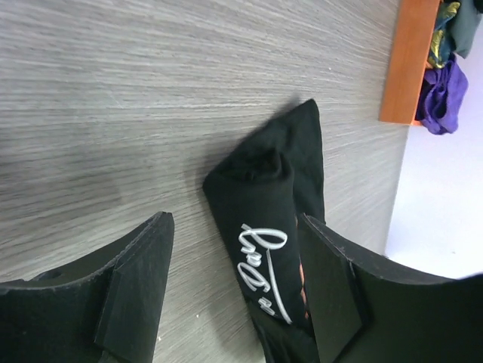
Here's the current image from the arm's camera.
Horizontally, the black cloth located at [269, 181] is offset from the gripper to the right.
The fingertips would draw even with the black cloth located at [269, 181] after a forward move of 37 mm.
